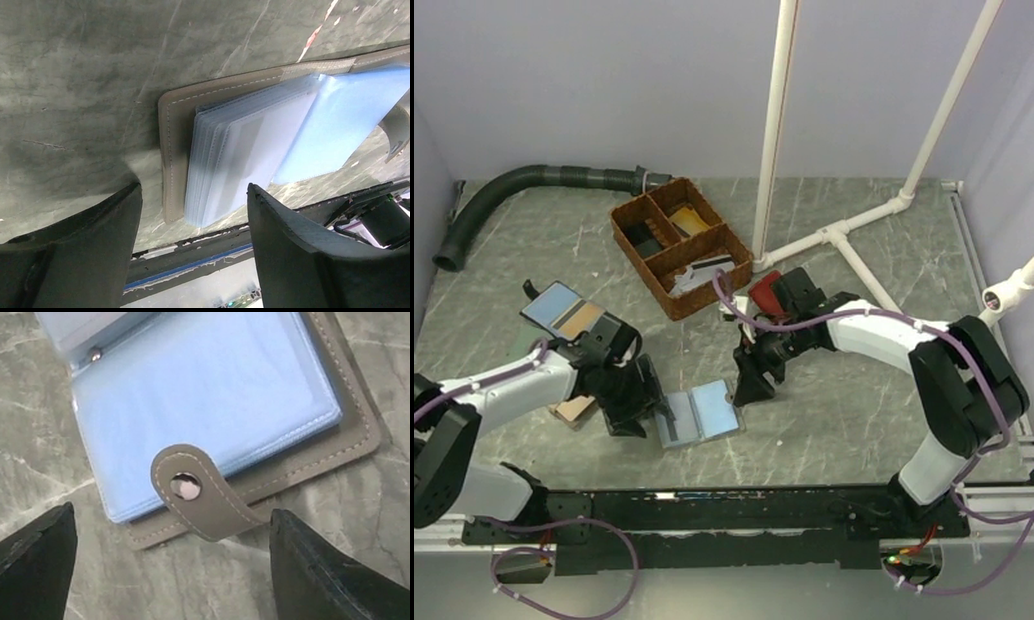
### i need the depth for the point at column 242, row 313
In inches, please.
7.0 inches

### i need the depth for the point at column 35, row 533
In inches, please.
4.7 inches

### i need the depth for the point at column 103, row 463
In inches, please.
8.0 inches

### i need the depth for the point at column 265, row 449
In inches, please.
6.8 inches

